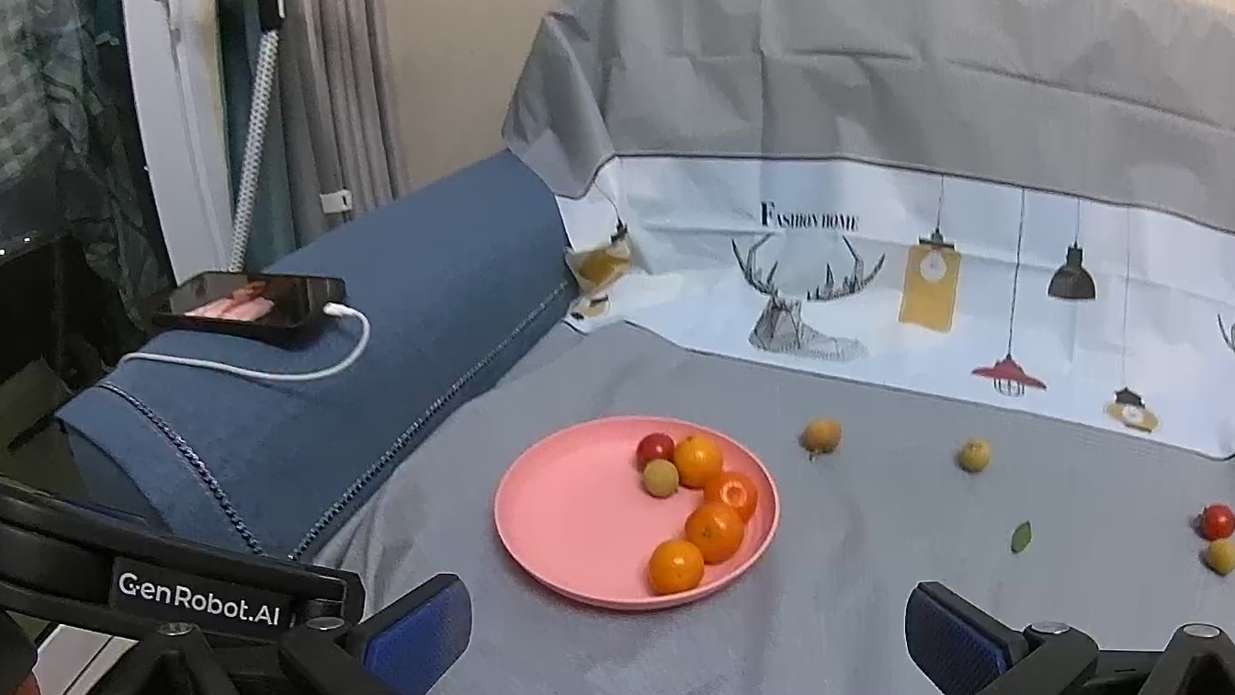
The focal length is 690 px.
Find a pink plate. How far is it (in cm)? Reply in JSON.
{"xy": [575, 514], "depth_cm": 49.5}
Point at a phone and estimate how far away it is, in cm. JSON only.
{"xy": [264, 306], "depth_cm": 42.2}
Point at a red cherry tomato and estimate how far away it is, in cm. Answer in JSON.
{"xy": [1218, 522], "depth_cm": 43.9}
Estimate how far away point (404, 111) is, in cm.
108.0
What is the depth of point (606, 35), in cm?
74.8
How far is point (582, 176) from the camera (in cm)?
76.7
